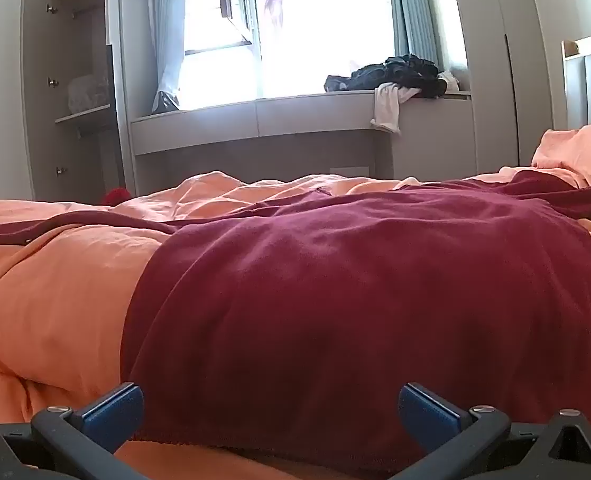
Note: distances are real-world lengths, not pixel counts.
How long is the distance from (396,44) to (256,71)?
3.094ft

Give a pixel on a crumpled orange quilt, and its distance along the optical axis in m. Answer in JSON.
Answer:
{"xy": [2, 307], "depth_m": 0.269}

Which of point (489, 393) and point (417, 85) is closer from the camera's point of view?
point (489, 393)

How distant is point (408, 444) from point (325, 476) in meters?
0.05

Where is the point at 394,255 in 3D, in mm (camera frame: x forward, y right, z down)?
(248, 63, 9)

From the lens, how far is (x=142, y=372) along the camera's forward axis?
0.20 m

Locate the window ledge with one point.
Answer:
(267, 109)

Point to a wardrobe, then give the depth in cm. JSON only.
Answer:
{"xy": [76, 85], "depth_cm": 203.9}

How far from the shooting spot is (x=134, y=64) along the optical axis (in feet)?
6.57

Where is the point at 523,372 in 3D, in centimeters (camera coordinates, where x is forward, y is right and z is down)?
(20.3, 14.0, 7.5)

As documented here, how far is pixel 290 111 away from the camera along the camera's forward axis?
1958 millimetres

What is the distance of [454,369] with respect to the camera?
0.640ft

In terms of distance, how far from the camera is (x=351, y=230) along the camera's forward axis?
0.887ft

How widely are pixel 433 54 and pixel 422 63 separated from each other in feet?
1.47

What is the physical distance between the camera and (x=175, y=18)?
220.0 centimetres

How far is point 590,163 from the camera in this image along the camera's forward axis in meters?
0.67

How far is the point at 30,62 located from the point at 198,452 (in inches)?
93.68

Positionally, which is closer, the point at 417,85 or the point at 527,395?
the point at 527,395

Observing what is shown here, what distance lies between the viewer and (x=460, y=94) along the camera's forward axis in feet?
6.25

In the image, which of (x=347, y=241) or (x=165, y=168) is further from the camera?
(x=165, y=168)
